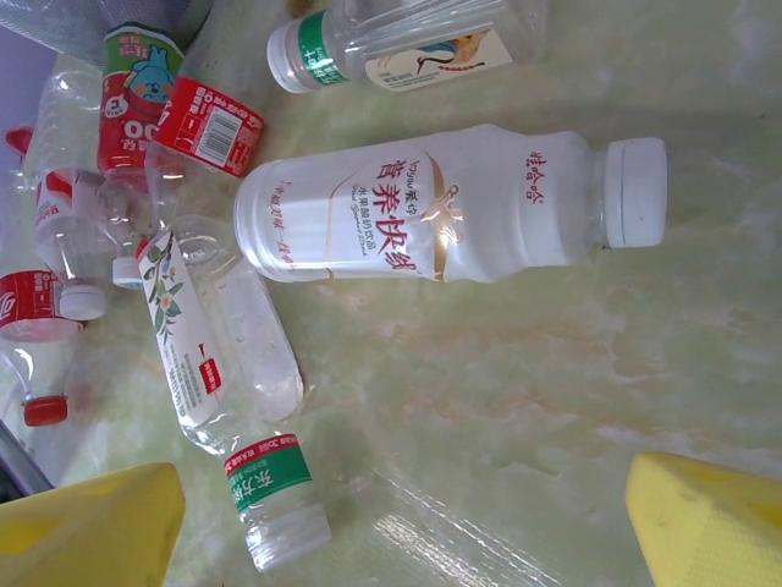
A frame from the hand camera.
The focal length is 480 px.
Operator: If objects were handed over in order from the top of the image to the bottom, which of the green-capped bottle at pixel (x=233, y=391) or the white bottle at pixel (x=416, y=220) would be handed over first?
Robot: the white bottle
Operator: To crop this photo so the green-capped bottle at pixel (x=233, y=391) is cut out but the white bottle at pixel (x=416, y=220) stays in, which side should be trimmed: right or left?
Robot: left
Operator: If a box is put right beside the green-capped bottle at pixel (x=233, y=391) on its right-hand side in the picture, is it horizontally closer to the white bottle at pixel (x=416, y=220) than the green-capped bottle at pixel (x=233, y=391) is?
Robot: yes
